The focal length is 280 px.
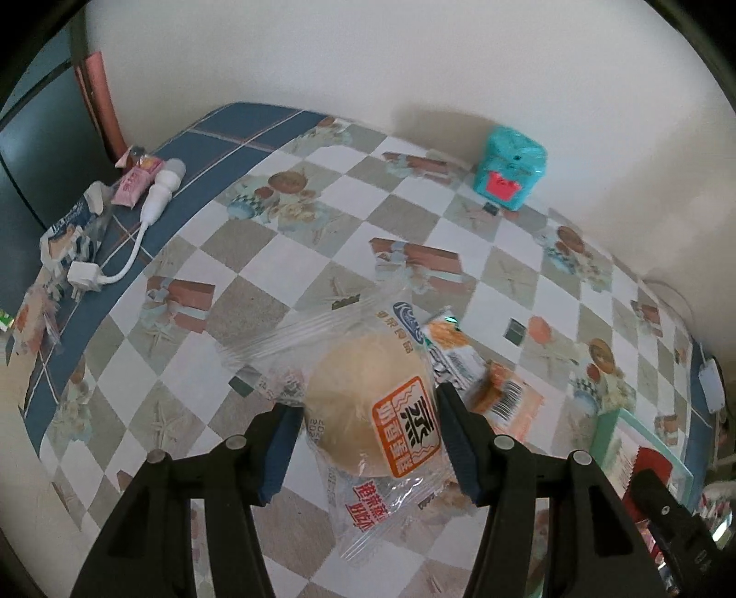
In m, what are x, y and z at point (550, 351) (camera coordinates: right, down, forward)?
(0.184, 0.035, 0.240)

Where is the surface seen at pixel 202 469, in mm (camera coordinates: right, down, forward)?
(-49, 46, 65)

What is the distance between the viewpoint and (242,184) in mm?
304

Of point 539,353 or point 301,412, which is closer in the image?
point 301,412

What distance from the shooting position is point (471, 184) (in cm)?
34.1

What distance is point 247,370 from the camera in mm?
210

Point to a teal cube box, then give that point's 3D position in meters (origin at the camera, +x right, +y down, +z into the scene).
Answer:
[511, 168], at (0.169, -0.175, 0.268)

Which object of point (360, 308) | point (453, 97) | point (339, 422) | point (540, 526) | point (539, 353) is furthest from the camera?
point (453, 97)

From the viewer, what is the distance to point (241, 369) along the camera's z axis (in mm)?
209

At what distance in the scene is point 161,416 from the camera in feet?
0.595

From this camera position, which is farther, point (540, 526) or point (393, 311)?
point (540, 526)

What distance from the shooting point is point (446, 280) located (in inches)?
10.36

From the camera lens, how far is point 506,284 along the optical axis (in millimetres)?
269

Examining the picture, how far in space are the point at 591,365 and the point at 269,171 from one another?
0.453m

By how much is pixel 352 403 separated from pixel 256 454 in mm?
34

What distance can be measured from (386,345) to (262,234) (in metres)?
0.229

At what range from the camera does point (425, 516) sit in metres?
0.171

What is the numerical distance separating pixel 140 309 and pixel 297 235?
0.602 ft

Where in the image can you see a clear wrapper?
(373,408)
